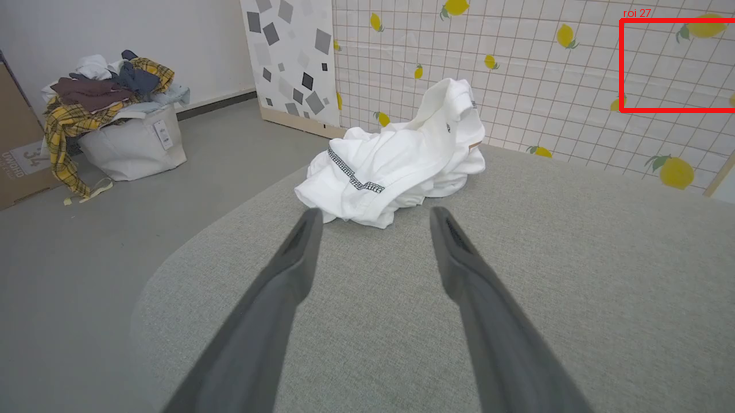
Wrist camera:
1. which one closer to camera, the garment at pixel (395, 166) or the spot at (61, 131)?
the garment at pixel (395, 166)
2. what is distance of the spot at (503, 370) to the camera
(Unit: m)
about 0.063 m
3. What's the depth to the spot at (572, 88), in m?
about 0.790 m
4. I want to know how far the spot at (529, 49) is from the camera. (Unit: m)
about 0.801 m
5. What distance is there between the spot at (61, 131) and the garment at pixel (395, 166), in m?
about 1.228 m
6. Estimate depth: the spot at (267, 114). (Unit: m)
about 1.578 m
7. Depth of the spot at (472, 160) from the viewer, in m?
about 0.343 m
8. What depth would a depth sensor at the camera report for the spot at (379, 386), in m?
about 0.192 m
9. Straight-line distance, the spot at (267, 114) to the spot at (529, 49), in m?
about 1.284 m
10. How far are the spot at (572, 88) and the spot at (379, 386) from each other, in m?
about 0.945 m
